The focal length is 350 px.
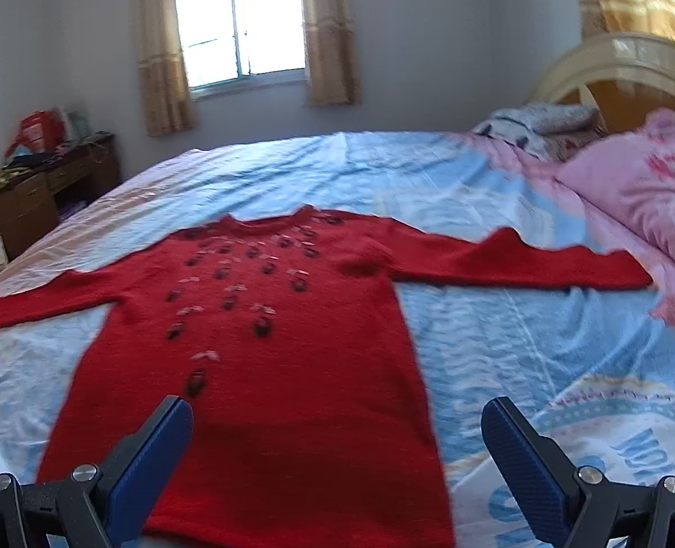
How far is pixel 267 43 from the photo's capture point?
1923mm

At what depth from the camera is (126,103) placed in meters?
1.957

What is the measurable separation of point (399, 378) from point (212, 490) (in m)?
0.165

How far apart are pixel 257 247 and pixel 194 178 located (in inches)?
23.82

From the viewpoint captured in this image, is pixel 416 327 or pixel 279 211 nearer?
pixel 416 327

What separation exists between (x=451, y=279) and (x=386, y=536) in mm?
281

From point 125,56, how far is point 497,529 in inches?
113.94

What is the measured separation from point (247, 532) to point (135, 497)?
0.148 meters

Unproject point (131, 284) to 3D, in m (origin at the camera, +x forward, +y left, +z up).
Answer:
(0.411, 0.279, -0.010)

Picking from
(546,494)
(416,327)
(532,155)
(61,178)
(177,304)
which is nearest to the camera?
(546,494)

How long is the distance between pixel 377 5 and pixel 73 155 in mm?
2135

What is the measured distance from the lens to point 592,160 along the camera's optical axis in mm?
633

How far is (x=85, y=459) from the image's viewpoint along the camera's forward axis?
200mm

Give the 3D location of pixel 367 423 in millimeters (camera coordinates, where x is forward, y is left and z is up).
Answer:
(231, -21, -107)

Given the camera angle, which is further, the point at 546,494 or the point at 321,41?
the point at 321,41

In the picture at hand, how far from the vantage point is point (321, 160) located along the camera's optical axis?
96.9cm

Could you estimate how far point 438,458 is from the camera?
0.203 m

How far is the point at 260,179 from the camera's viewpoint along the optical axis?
83.3 centimetres

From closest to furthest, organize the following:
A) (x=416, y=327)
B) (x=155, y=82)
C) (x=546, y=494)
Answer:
(x=546, y=494) < (x=416, y=327) < (x=155, y=82)

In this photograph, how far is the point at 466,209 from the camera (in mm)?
572

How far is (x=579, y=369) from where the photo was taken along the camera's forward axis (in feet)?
0.815

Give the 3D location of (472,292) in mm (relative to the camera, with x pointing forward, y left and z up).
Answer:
(359, -147, -19)

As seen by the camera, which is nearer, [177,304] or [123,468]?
[123,468]
